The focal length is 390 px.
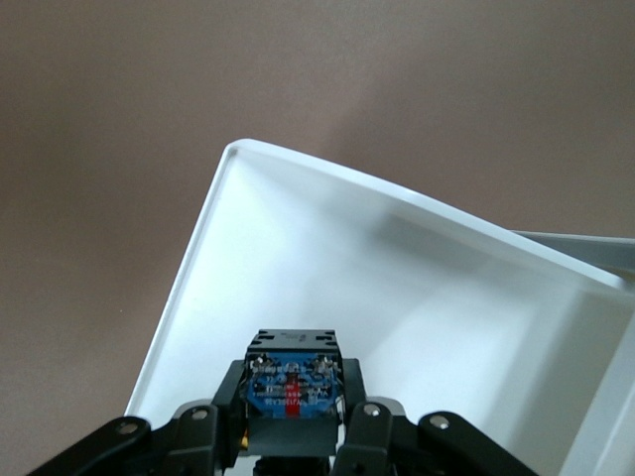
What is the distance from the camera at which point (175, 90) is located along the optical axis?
31.9cm

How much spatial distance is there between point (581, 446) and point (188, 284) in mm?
208

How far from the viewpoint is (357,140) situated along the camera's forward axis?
0.34 m

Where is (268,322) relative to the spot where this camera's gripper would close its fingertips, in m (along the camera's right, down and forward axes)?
(-0.018, -0.013, 0.051)

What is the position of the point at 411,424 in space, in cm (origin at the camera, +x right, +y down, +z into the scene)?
(2.8, 5.6, 11.5)

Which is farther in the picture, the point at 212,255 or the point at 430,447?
the point at 212,255

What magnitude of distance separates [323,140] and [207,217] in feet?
0.53

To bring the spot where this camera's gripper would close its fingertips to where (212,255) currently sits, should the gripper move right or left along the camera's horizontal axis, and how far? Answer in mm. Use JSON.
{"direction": "left", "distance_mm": 48}

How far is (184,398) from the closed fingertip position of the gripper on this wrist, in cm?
5.1

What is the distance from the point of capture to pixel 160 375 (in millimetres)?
213

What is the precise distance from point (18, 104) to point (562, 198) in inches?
19.02

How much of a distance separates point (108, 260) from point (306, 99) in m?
0.22

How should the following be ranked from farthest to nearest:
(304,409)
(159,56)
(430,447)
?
(159,56)
(304,409)
(430,447)

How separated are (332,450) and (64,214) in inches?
11.93

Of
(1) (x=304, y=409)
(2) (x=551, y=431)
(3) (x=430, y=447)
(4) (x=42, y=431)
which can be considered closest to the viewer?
(3) (x=430, y=447)

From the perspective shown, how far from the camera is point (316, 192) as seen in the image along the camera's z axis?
19.5 cm

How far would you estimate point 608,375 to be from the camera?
0.564 feet

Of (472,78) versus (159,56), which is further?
(472,78)

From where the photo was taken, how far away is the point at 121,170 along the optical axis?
12.63 inches

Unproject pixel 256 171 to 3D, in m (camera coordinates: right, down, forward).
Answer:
(-0.032, -0.035, 0.197)

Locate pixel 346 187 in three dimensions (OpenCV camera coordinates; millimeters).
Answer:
(13, -24, 179)

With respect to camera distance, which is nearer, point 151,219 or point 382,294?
point 382,294

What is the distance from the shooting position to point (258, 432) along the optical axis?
13.6 centimetres

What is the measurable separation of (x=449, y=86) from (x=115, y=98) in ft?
0.94

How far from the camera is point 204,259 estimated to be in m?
0.21

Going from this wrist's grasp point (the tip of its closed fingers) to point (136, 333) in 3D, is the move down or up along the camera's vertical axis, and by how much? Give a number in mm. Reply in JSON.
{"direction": "down", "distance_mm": 23}

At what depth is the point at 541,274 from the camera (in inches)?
7.16
